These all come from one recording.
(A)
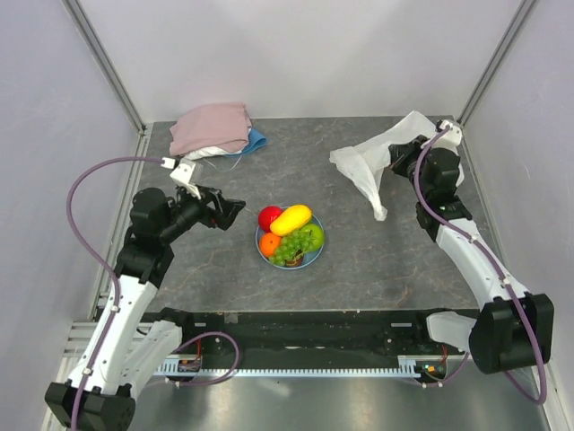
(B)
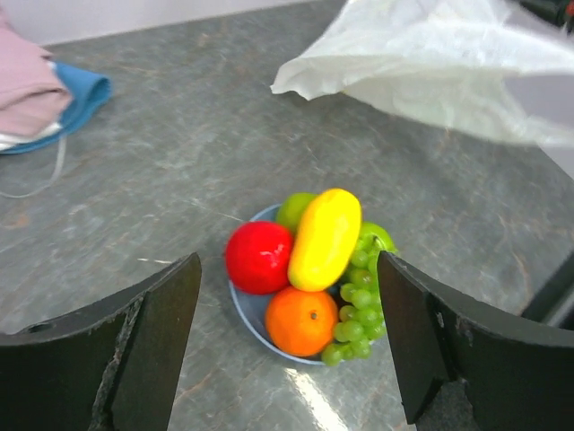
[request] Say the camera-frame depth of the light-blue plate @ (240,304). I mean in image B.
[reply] About 15.0in.
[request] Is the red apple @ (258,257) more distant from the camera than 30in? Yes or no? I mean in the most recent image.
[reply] No.
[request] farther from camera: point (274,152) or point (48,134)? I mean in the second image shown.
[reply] Point (274,152).
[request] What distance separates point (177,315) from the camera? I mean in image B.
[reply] About 4.8in.
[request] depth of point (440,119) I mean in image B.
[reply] About 17.0in.
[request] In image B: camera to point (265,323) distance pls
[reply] About 14.8in.
